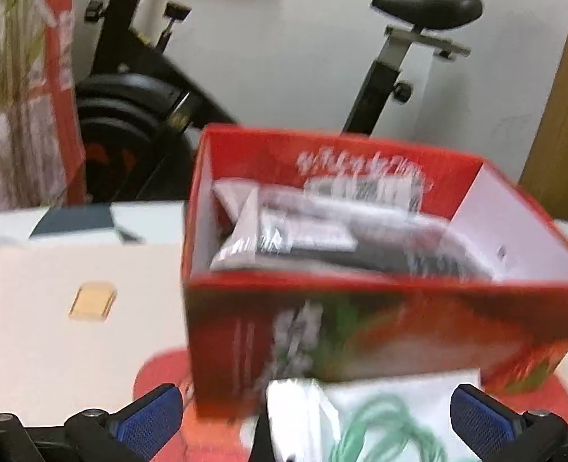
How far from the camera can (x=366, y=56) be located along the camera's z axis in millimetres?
1104

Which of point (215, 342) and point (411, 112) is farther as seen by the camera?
point (411, 112)

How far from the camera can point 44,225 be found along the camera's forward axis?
0.45m

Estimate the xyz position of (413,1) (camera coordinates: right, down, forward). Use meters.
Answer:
(0.255, -0.492, 0.753)

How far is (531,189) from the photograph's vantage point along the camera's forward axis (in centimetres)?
71.6

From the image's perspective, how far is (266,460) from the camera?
0.23 meters

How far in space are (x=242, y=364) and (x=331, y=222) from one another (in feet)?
0.52

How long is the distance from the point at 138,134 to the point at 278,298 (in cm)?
75.3

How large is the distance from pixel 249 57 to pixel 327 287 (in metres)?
1.01

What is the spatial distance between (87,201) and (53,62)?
39.0 cm

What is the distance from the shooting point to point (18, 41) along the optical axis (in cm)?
45.5

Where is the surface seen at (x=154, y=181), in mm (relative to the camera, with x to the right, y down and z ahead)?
(-292, -116, 911)

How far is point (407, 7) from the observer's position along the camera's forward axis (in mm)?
763

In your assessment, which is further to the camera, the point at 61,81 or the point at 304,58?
the point at 304,58

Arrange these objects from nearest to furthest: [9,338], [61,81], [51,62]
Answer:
[9,338]
[51,62]
[61,81]

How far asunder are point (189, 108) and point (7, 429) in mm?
846

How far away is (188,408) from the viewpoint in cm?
27.5

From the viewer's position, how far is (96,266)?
15.54 inches

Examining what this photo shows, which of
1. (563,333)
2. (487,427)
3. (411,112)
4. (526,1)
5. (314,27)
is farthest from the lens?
(411,112)

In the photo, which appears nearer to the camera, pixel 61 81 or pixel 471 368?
pixel 471 368

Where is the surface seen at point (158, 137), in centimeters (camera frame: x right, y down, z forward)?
(-26.8, -20.5, 85.4)

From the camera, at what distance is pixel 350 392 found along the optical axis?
24.4cm

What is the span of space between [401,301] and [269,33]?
101.1 centimetres
